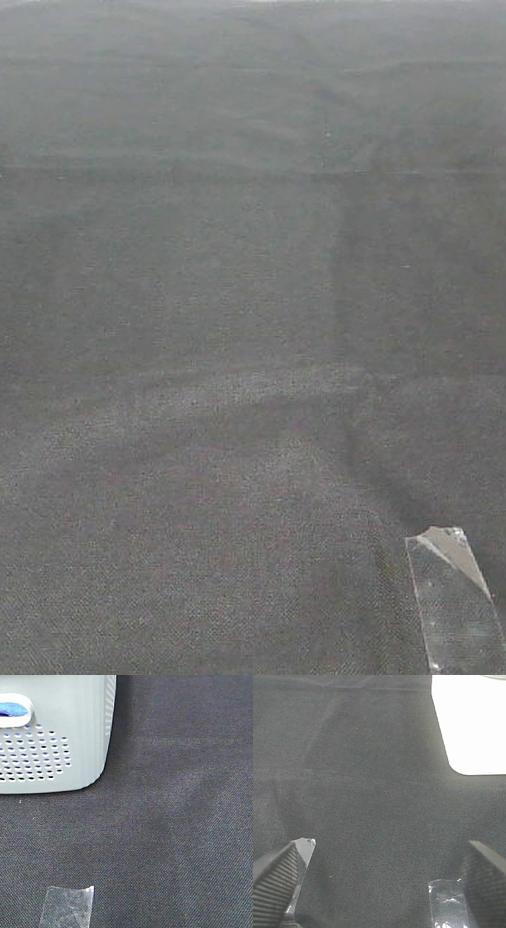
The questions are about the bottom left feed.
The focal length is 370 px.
The remaining forward travel before the fingers are even with the grey perforated basket located at (14, 752) is 23.7 cm.
Horizontally, the grey perforated basket located at (14, 752) is offset from the gripper to the left.
